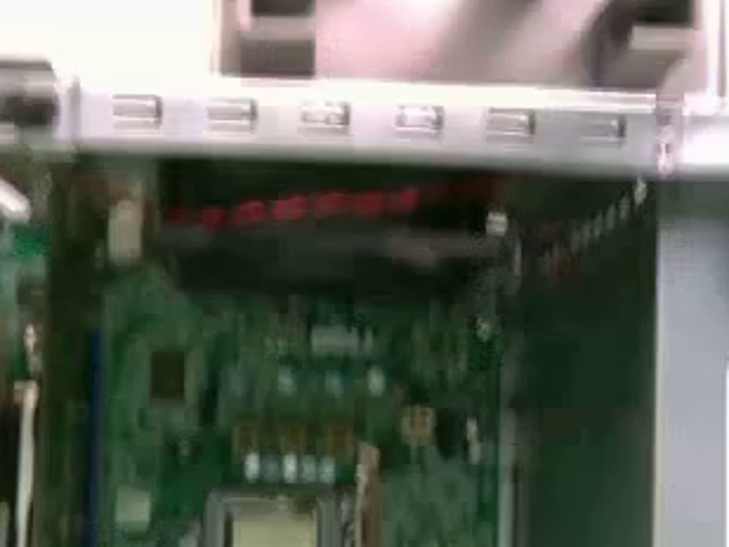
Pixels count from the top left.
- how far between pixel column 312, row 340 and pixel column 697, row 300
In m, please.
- 0.166 m
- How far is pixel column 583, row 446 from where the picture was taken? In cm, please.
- 29.4 cm
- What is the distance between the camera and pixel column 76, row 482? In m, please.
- 0.330 m
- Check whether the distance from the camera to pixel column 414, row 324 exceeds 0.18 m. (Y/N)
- Y
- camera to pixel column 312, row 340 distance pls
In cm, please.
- 37.1 cm
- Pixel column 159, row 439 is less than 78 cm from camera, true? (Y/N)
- Y
